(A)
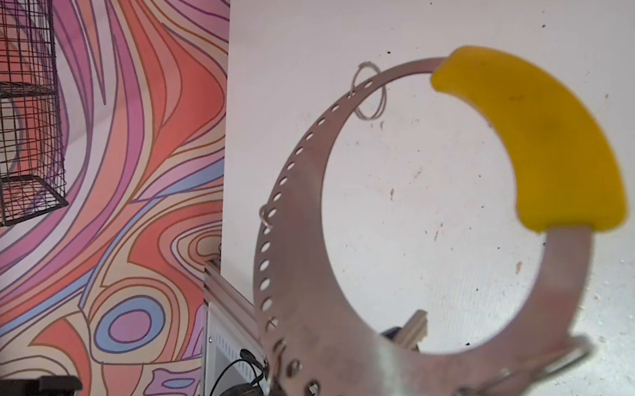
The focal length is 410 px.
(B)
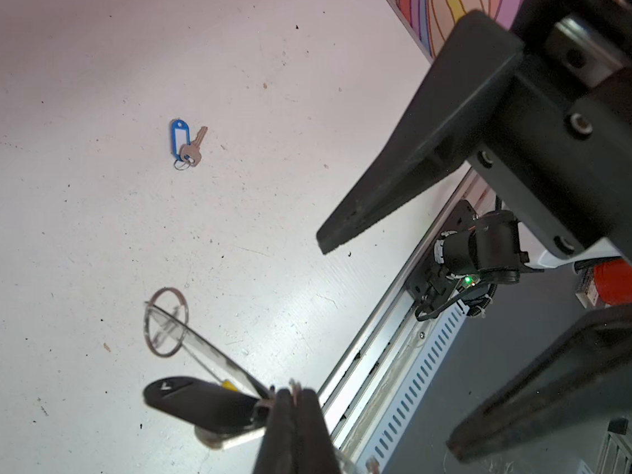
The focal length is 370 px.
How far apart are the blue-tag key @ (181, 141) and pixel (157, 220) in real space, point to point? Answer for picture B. 96 mm
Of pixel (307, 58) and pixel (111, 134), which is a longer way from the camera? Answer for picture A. Pixel (111, 134)
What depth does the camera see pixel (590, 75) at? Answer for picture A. 293 mm
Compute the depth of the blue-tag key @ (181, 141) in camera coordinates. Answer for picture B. 441 mm
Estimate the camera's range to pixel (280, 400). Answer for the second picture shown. 90 mm
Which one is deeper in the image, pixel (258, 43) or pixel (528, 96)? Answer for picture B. Pixel (258, 43)
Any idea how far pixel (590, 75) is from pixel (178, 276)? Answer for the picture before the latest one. 632 mm
